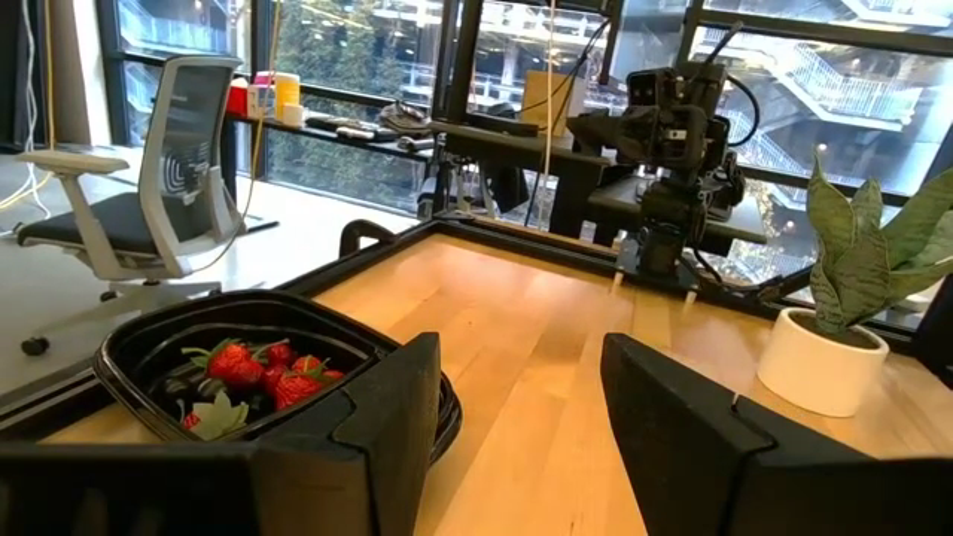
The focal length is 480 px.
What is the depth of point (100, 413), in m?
0.314
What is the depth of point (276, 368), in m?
0.355
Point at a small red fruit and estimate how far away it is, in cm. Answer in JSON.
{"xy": [279, 352], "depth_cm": 36.9}
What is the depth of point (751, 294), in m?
0.707
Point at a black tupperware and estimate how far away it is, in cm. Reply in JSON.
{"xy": [253, 314], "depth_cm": 38.9}
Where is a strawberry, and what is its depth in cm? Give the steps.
Pixel: (295, 387)
Opposite edges: (276, 396), (313, 378)
Span in the image = sqrt((313 - 276)^2 + (396 - 378)^2) = 41 px
Actual span: about 2.7 cm
Depth = focal length * actual span / span in the image = 480 * 2.7 / 41 = 31.6 cm
